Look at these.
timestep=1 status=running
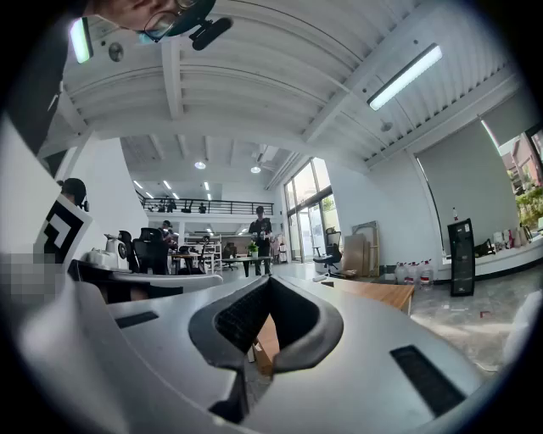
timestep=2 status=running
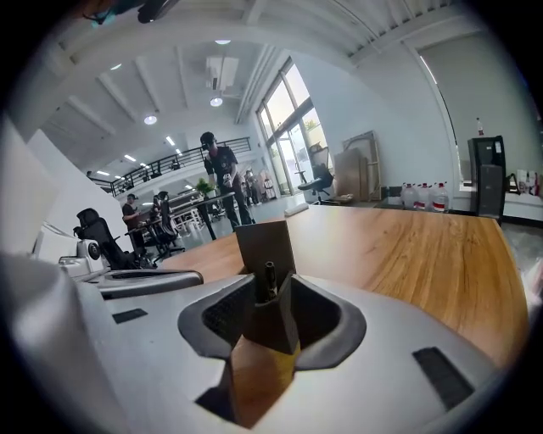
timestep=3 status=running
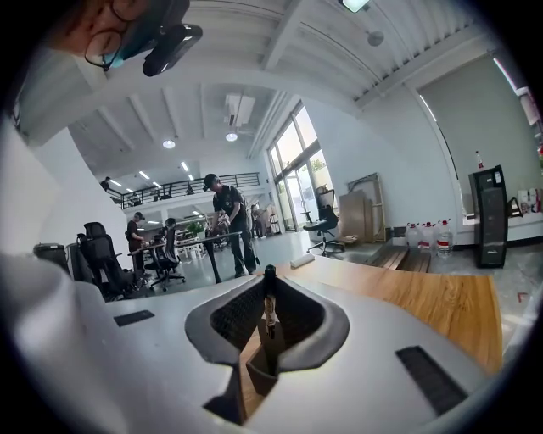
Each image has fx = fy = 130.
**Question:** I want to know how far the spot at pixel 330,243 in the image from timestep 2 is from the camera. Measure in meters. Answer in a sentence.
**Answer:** Its depth is about 0.36 m.

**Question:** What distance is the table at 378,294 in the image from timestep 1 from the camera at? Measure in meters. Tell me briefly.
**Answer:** Depth: 0.64 m.

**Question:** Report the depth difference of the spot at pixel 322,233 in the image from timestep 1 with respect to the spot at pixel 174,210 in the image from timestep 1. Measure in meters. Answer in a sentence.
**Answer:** My estimate is -1.68 m.

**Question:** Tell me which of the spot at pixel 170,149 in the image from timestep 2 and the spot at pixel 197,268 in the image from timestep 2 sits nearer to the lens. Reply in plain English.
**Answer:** Should be the spot at pixel 197,268 in the image from timestep 2.

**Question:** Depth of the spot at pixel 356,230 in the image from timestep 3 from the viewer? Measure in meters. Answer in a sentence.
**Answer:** I'd say 2.16 m.

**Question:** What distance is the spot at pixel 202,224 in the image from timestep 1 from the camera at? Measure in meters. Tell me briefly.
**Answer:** Close to 6.10 m.

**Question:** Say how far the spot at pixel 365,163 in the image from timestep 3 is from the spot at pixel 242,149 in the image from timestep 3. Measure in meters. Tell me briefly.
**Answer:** Approximately 6.03 m.

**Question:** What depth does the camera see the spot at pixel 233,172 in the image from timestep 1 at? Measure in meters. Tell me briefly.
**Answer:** Close to 6.98 m.

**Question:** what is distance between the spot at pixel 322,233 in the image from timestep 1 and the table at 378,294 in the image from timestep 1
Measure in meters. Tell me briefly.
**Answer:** 3.86 m or so.

